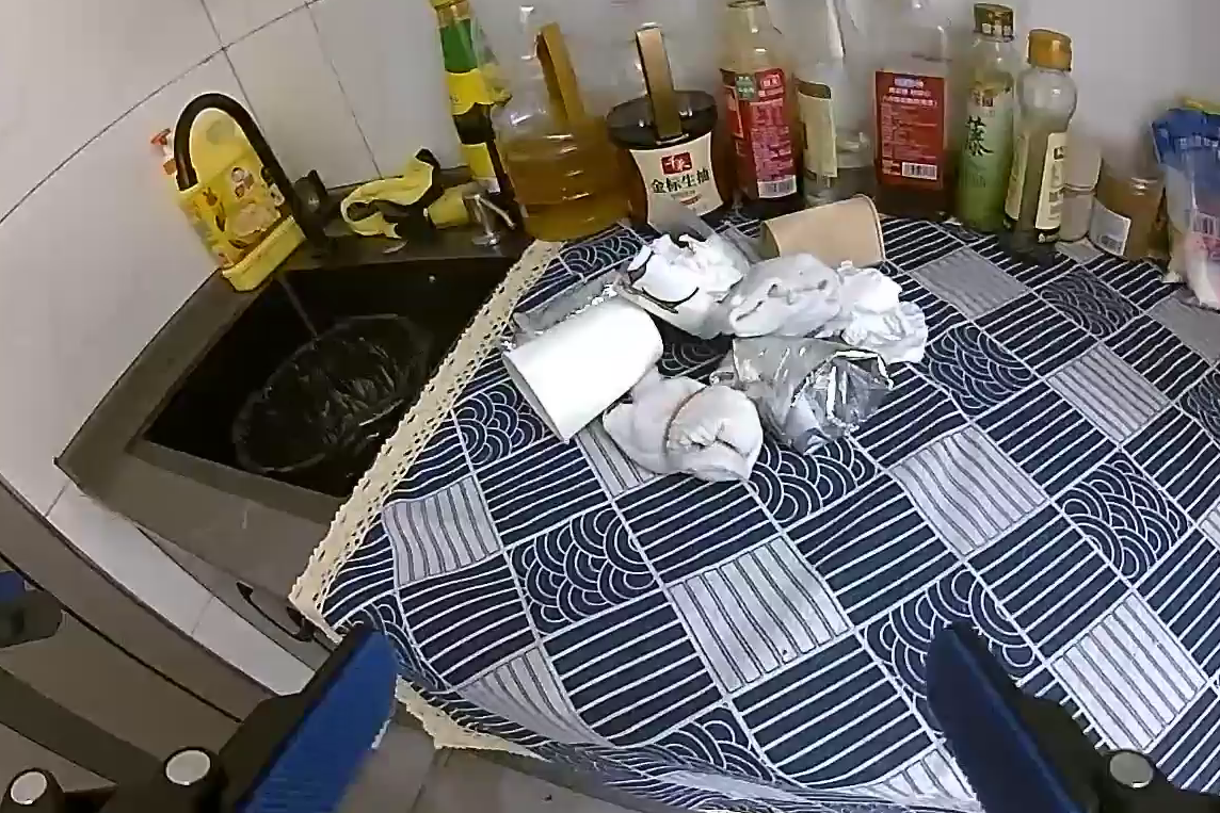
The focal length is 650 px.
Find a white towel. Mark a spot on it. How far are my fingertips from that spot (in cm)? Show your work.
Where the fingertips would meet: pixel (658, 630), depth: about 12.9 cm
White towel: pixel (718, 429), depth: about 36.2 cm
Forward = object depth - fingertip depth = 36.2 - 12.9 = 23.3 cm
Right of the fingertips: about 3.5 cm
Down from the fingertips: about -4.8 cm
Total distance = sqrt(forward^2 + right^2 + down^2) = sqrt(23.3^2 + 3.5^2 + (-4.8)^2) = 24.0 cm
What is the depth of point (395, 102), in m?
0.671
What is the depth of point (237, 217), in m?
0.686
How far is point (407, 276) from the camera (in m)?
0.689
